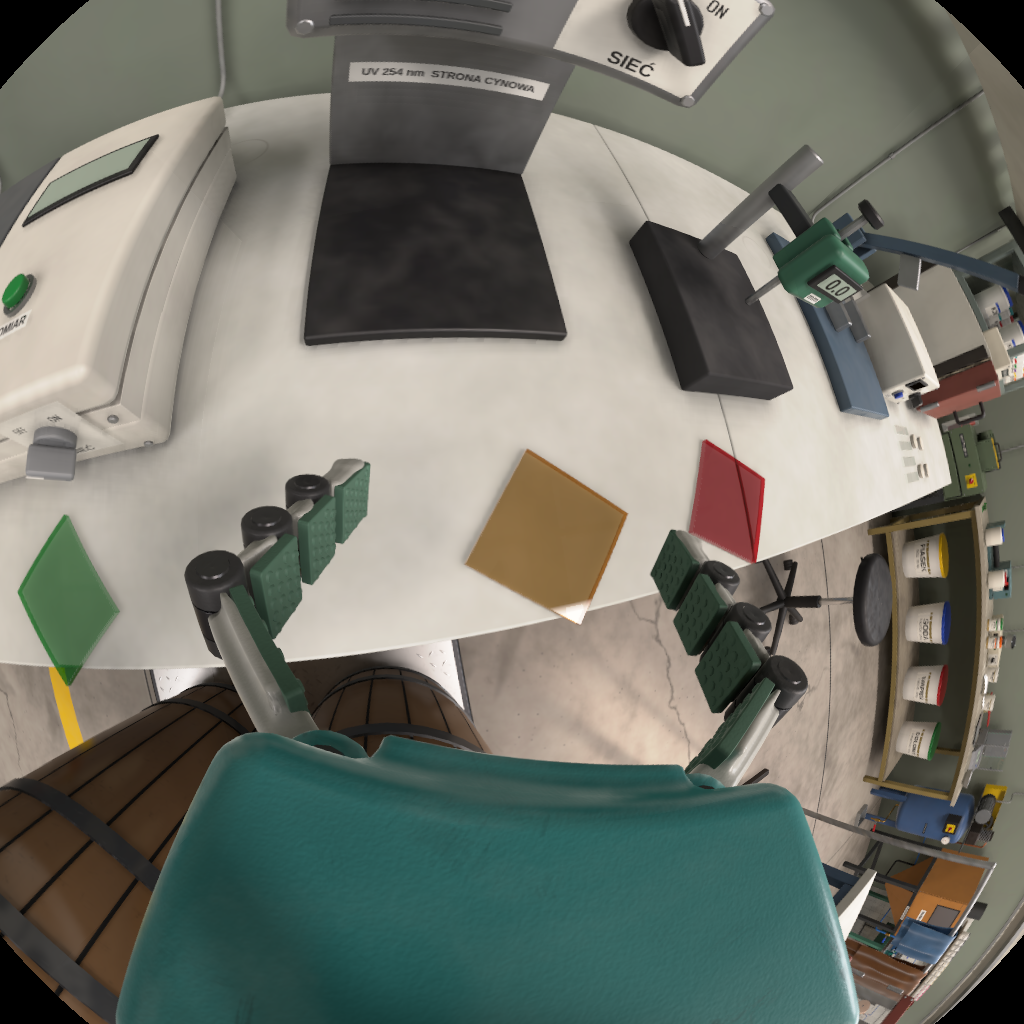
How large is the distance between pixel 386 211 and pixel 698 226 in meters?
0.426

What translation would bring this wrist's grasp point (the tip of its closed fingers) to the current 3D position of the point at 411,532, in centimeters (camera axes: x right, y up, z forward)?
(-6.6, -0.9, 9.6)

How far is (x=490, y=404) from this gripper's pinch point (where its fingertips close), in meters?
0.151

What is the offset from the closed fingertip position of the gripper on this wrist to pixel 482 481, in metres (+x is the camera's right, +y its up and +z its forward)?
(-0.022, 0.024, 0.116)

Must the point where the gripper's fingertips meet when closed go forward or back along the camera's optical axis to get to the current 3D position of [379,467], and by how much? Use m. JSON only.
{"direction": "forward", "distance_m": 0.096}

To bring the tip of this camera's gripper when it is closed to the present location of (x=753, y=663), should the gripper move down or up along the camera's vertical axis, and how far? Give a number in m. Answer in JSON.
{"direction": "down", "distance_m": 0.036}

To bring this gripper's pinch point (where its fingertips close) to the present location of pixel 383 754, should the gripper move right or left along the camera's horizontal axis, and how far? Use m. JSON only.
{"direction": "left", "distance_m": 0.019}

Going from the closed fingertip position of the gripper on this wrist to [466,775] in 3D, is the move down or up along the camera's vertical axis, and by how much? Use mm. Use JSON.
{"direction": "down", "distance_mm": 29}

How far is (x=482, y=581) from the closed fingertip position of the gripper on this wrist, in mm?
115

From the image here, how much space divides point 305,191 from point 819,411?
2.180 ft

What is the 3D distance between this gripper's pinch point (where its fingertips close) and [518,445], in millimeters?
137

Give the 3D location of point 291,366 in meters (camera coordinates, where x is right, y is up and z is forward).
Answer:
(-0.153, 0.101, 0.236)

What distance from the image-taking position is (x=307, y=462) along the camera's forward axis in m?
0.232

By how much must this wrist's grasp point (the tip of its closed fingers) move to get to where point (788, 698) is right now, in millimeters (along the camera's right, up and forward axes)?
(68, -44, -73)

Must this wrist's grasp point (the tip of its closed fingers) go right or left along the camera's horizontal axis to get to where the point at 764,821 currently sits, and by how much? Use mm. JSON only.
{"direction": "right", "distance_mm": 30}

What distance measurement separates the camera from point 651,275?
339 mm

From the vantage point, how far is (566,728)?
3.684ft

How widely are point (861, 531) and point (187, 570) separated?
2.941 metres

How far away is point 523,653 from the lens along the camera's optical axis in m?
1.124

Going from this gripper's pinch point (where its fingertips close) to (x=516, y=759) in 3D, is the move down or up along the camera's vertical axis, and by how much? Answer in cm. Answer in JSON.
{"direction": "down", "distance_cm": 2.9}
